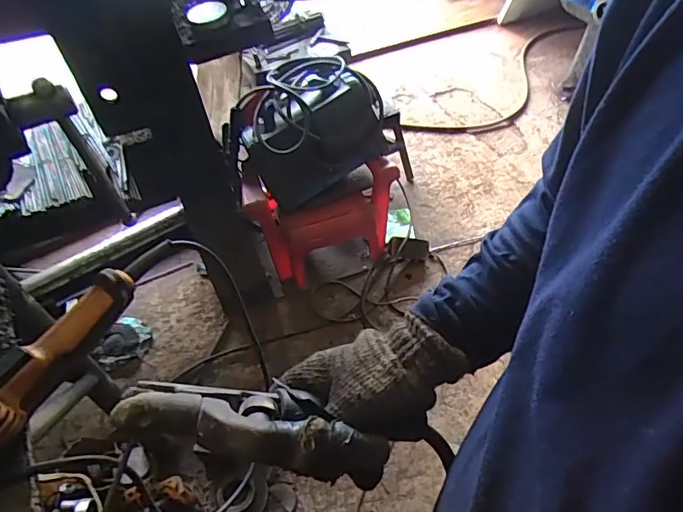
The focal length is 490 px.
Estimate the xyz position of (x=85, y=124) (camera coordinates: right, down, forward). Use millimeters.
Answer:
(-660, -343, 1340)

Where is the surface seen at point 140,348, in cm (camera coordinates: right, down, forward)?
(-56.6, 26.3, 145.2)

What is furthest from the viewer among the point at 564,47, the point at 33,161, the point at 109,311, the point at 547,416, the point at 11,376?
the point at 564,47

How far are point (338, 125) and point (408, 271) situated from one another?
0.521m

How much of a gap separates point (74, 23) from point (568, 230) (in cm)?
108.0

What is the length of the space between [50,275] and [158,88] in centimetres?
73.8

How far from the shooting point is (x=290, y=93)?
4.452 feet

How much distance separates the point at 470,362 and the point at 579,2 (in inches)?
82.73

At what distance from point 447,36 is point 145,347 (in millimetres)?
1938

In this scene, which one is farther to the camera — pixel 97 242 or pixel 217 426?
pixel 97 242

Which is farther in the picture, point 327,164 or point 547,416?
point 327,164

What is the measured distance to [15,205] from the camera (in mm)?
1275

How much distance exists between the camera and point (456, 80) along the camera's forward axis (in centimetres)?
227.9

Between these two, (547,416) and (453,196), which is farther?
(453,196)

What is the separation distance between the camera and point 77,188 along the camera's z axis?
125.0 centimetres

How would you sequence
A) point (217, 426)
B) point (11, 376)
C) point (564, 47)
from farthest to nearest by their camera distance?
point (564, 47) → point (11, 376) → point (217, 426)

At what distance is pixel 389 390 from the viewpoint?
0.357 m

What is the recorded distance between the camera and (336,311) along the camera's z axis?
1.535 m

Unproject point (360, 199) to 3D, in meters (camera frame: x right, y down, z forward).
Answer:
(0.060, -0.174, 1.519)

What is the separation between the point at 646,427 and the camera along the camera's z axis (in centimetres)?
17.2

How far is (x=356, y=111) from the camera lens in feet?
4.606

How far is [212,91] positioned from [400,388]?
131.1 cm

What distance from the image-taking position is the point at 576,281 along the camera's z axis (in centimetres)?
21.1
